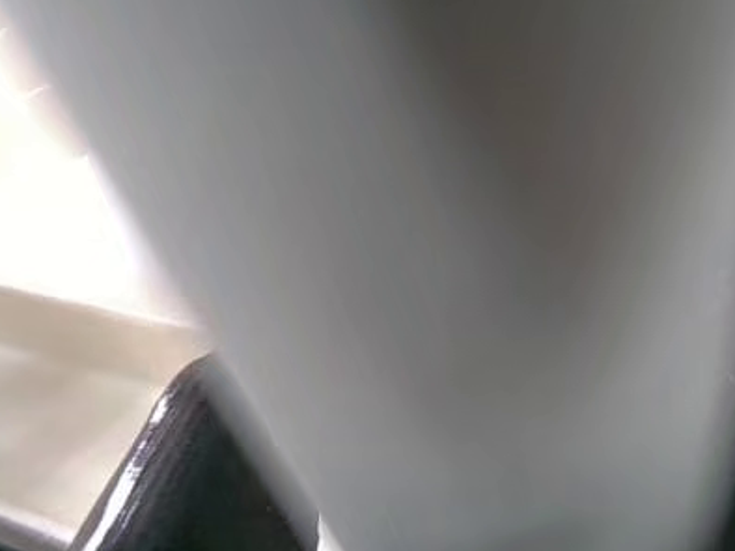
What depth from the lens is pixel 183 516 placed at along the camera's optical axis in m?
0.068

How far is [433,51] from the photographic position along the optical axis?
0.050 m

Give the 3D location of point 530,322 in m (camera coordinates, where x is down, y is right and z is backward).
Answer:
(0.004, 0.013, -0.061)

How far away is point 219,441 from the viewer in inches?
2.87

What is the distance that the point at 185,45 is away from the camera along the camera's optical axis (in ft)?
0.184

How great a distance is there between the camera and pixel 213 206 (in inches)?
2.33

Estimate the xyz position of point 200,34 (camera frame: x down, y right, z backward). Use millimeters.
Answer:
(-17, -12, -55)

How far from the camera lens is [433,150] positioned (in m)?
0.053

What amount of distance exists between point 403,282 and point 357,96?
0.050 feet

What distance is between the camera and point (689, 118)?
0.057 meters

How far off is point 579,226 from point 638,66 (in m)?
0.013

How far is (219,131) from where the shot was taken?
0.057 m

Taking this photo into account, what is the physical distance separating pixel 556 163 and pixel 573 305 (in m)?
0.013

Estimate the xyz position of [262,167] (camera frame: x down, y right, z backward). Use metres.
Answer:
(-0.008, -0.008, -0.057)

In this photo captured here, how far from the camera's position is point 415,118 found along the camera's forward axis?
0.172 ft

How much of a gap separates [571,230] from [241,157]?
25mm

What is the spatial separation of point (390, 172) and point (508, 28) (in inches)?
0.52
